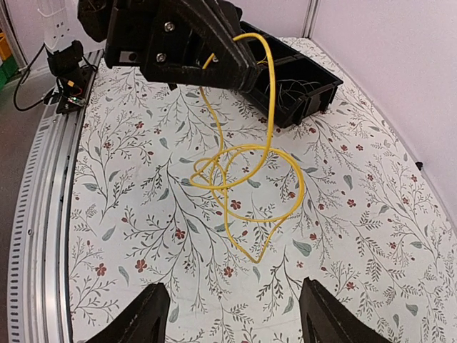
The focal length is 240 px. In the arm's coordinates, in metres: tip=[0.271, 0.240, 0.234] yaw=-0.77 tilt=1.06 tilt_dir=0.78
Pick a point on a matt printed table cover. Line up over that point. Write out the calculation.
Matt printed table cover: at (143, 214)
Going straight down, the gripper lands at: (225, 313)
Error right in the picture ≈ -0.124 m
Error up in the picture ≈ 0.141 m
Picture right, in the arm's axes = (cos(yaw), sin(yaw)) = (cos(-0.77), sin(-0.77)) = (0.718, -0.696)
Picture up, in the arm's axes = (-sin(yaw), cos(yaw)) = (0.696, 0.718)
Move = error right × picture right + error up × picture up = -0.124 × (0.718, -0.696) + 0.141 × (0.696, 0.718) = (0.009, 0.188) m
New position = tip + move = (0.271, 0.240) + (0.009, 0.188) = (0.280, 0.428) m
Distance to move = √(0.009² + 0.188²) = 0.188 m
Lined up already (within 0.02 m)? 0.188 ≥ 0.02, so no
